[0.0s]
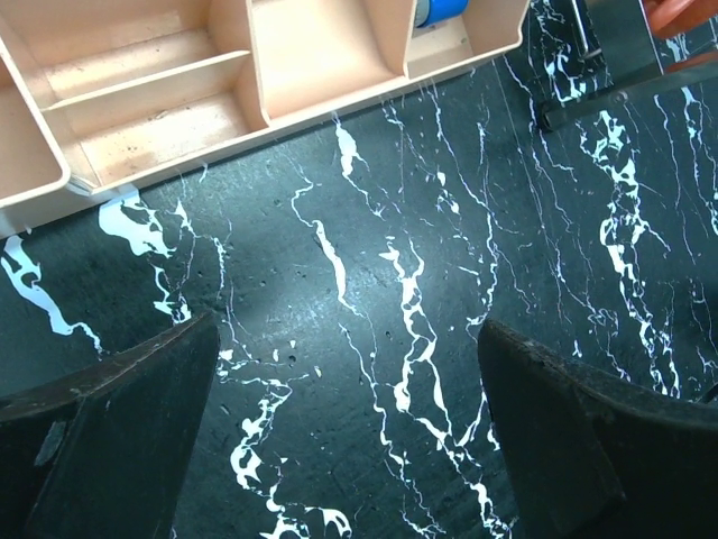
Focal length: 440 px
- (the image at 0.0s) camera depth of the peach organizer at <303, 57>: 22.2 centimetres.
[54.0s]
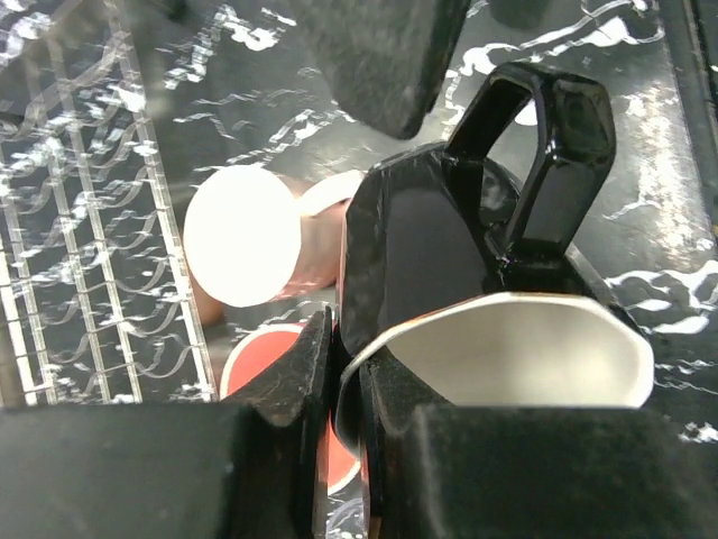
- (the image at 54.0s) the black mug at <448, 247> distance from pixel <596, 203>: 20.4 centimetres.
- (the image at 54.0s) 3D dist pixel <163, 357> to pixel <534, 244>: 41.1 centimetres.
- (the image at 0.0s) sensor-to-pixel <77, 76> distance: 19.7 centimetres.
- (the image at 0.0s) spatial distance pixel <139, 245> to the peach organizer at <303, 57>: 12.7 centimetres.
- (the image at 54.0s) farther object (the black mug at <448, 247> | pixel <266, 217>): Pixel <266, 217>.
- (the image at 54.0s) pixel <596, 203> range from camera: 26.8 centimetres.
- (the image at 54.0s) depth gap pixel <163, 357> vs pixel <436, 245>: 31.7 centimetres.
